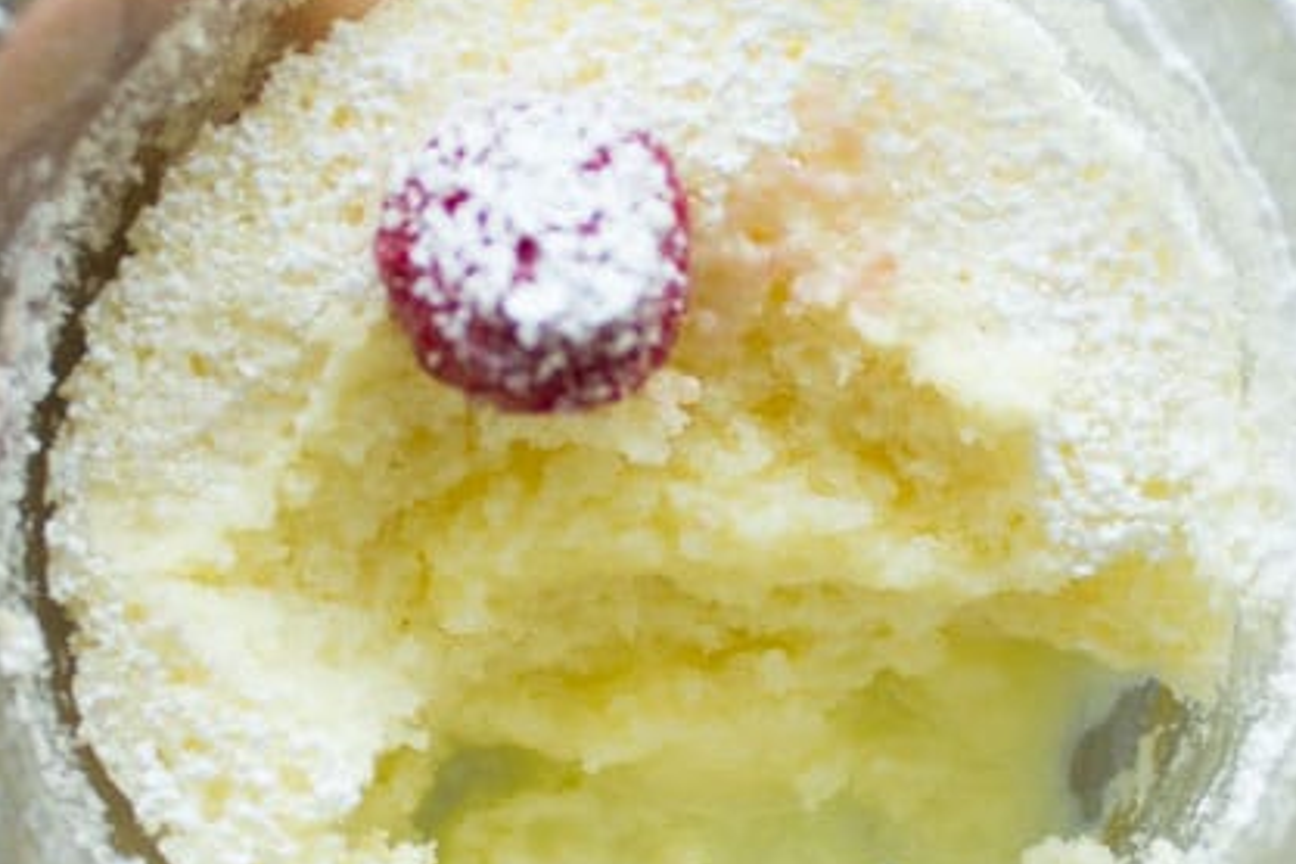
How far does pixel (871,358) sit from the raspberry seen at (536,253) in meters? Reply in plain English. The actual distance between the raspberry seen at (536,253) and pixel (871,358) is close to 0.022 m.
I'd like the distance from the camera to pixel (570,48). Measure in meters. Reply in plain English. Pixel (570,48) is at a depth of 0.254 m.
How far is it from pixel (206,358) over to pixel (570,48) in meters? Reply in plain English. The distance separating pixel (206,358) and pixel (570,48) is roughly 0.027 m.
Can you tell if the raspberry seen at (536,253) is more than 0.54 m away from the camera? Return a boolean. false
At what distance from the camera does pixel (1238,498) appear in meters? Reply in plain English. The camera is separated from pixel (1238,498) by 0.252 m.
